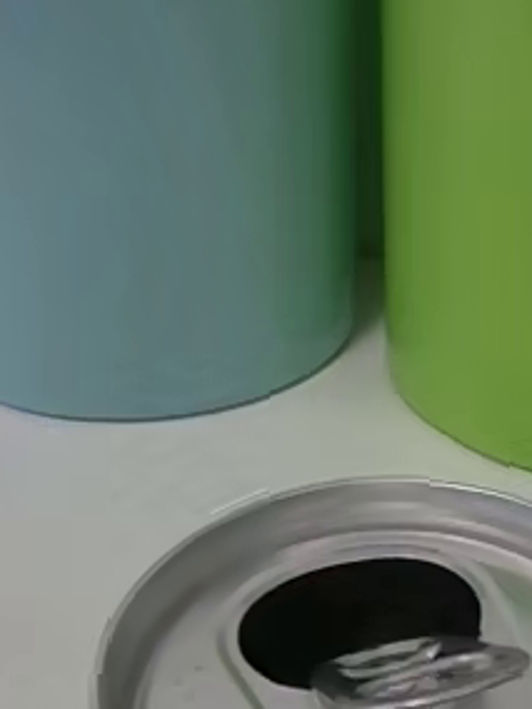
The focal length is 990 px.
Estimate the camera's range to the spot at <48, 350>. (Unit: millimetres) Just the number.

310

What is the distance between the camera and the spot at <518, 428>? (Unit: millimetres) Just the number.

279

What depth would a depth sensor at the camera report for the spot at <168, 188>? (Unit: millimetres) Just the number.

285

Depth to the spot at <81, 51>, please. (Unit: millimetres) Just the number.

266

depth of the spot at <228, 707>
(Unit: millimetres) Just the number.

81

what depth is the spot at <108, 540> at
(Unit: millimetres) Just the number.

266

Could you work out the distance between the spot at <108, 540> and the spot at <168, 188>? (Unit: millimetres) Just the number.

98

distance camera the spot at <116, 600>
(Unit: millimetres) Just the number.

245

